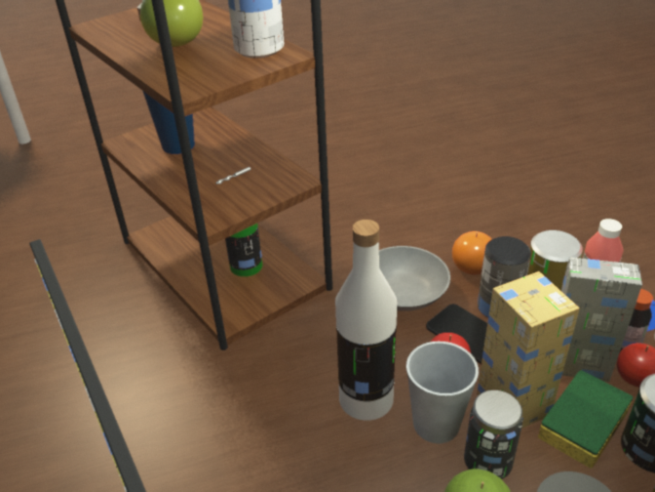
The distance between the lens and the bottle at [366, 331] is 0.824 meters.
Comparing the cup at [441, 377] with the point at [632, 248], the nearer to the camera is the cup at [441, 377].
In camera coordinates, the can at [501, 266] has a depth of 0.999 meters.
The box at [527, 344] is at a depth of 0.800 meters.
